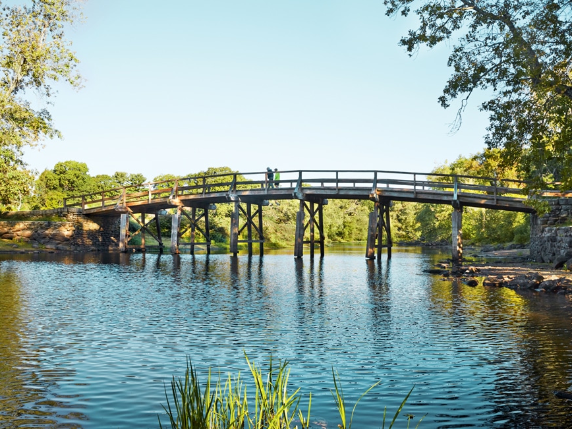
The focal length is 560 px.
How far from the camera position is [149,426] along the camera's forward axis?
6.10 meters

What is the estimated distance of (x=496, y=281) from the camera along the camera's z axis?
823 inches

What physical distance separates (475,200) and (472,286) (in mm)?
12179

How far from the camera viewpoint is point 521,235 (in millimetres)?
46368

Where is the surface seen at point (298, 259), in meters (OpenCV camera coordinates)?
(0.86, 3.02, 37.33)

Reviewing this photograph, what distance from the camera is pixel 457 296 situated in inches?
695

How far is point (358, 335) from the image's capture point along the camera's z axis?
11299 mm

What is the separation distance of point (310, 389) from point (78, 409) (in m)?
2.86

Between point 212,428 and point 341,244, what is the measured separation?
7068cm

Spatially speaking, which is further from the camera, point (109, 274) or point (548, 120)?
point (109, 274)

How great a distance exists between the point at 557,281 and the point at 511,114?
584cm

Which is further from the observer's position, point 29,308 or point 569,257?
point 569,257

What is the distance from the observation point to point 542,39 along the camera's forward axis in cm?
1576

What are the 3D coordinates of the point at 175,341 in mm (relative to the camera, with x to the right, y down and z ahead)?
(-2061, 2365, 10570)

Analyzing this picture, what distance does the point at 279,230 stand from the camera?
65361 millimetres

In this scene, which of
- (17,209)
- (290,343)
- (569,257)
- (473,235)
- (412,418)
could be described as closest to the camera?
(412,418)

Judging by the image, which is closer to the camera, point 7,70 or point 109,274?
point 109,274

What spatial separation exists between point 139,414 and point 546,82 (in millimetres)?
12957

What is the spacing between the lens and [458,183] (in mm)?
32106

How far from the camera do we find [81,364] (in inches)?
343

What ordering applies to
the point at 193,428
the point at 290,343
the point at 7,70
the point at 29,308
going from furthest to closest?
the point at 7,70 → the point at 29,308 → the point at 290,343 → the point at 193,428

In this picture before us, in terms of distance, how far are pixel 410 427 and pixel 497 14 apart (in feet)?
45.8

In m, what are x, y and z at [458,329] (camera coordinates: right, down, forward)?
(3.66, 2.44, 11.81)
